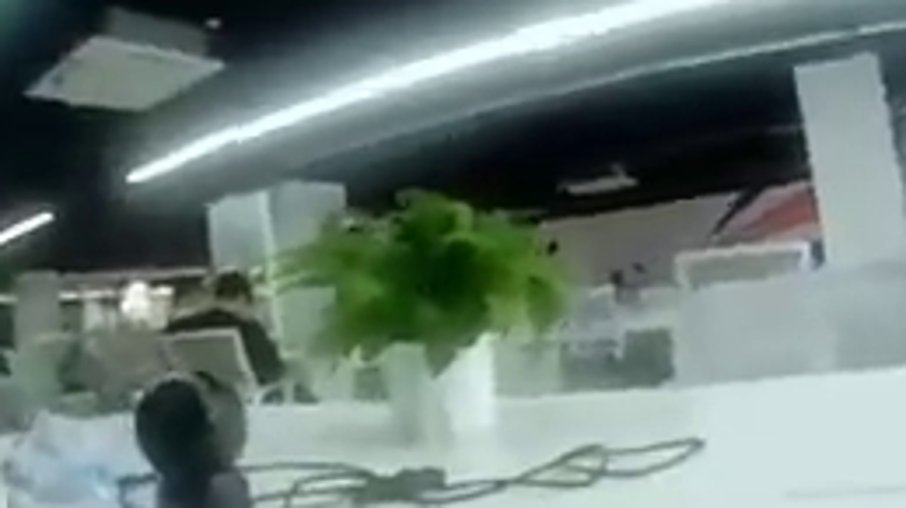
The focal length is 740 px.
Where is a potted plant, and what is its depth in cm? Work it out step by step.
Pixel: (421, 282)
Endpoints: (355, 360), (541, 241)
Apparent size = √((541 - 355)² + (360 - 241)²) = 221 px
Actual size ≈ 27.0 cm
Depth = focal length × actual size / apparent size = 740 × 27.0 / 221 = 90.4 cm
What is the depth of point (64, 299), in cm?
435.4
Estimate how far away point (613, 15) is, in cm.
369.6
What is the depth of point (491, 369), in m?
0.974
